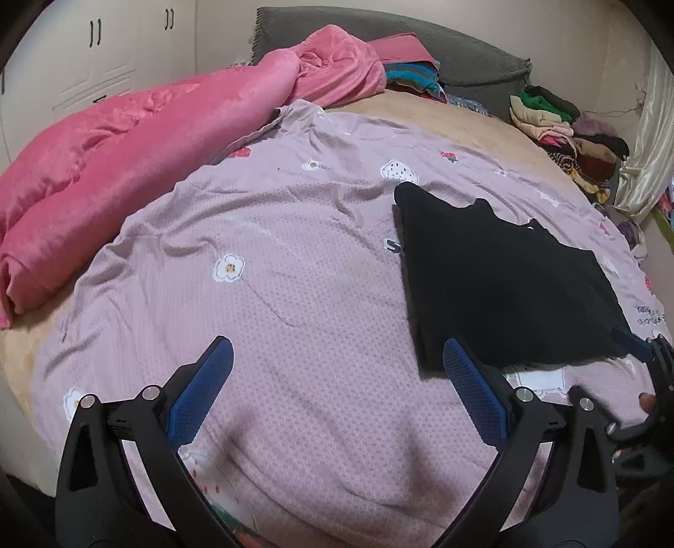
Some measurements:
Operator: Guess how far the pink quilt at 126,160 is from the lens. (in mm) Roughly is fine. Just the number. Not visible? Then just say unknown.
Robot: 249
Operator: If I'm looking through this camera, how far away is point 362,295 (mm)? Roughly is fine. Just the number.
Robot: 234
Operator: Is point 289,96 out past 1000 mm from the camera?
Robot: No.
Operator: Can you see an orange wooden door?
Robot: No.
Operator: Along the viewing direction, how far away is the lilac printed bedspread at 261,295 (mm)? Roughly is fine. Just the number. Not visible? Then just say unknown.
Robot: 223
